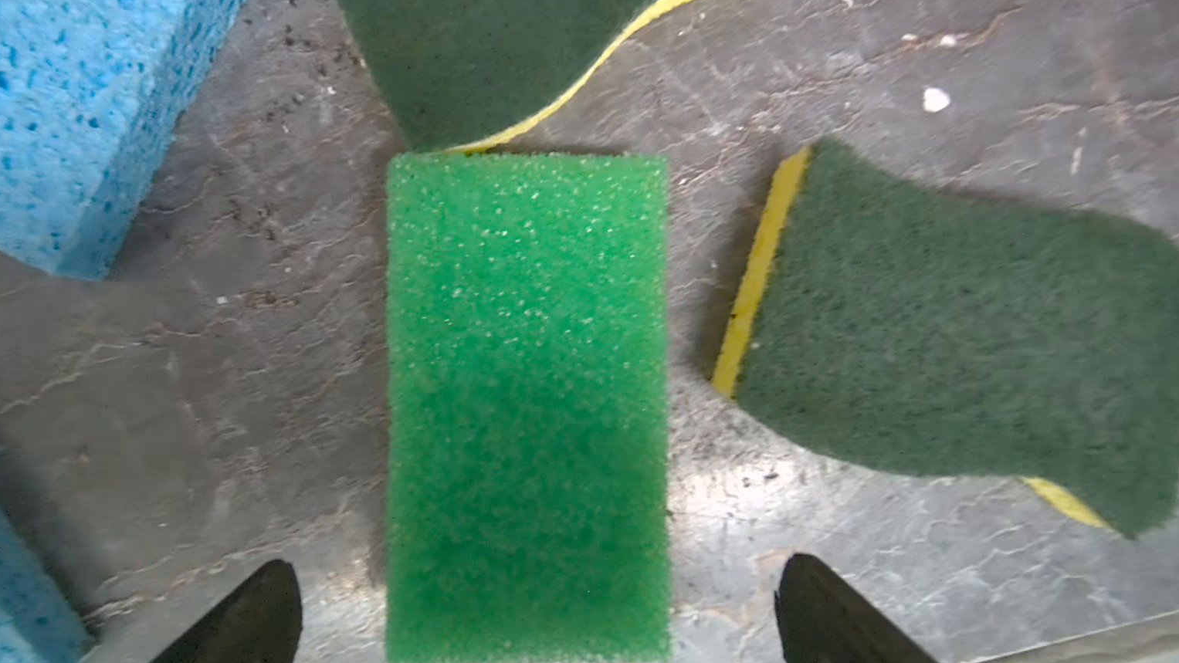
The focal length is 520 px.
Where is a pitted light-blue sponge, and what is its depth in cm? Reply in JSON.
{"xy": [28, 11], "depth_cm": 12.4}
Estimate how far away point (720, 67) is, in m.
0.150
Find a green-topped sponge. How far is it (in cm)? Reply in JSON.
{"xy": [527, 542], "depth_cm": 12.1}
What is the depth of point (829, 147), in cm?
12.7
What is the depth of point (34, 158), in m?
0.124
